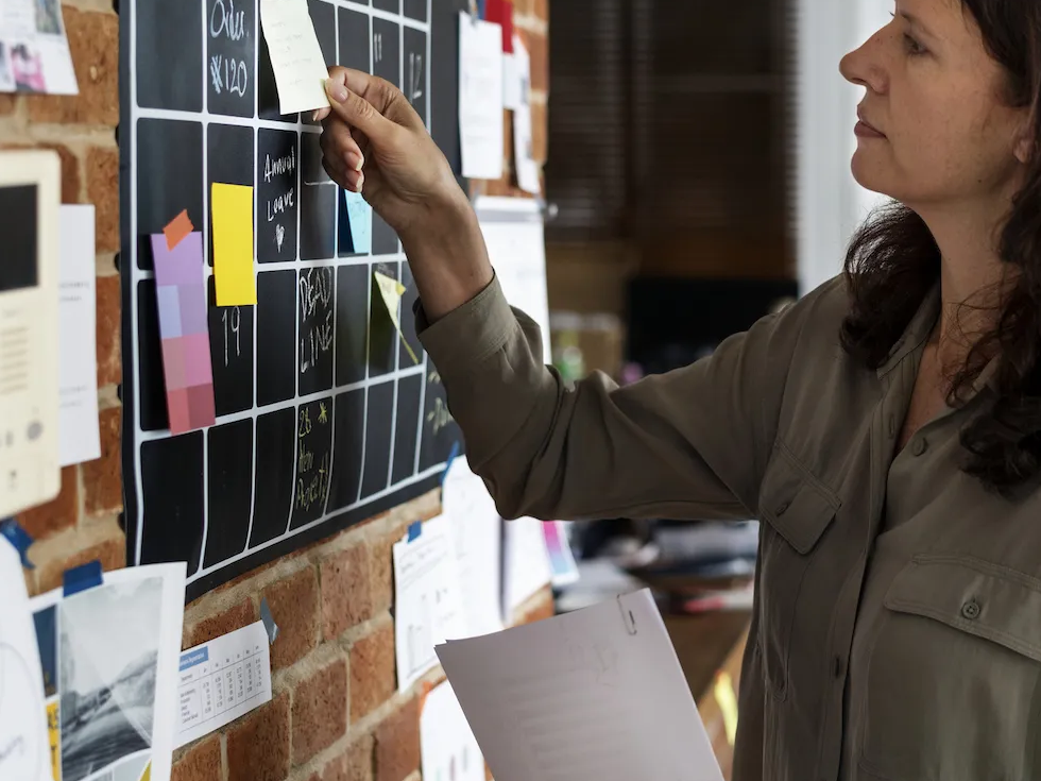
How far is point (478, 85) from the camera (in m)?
1.643
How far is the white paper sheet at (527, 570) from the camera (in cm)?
183.1
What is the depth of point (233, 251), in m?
1.101
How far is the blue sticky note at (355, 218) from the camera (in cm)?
130.9
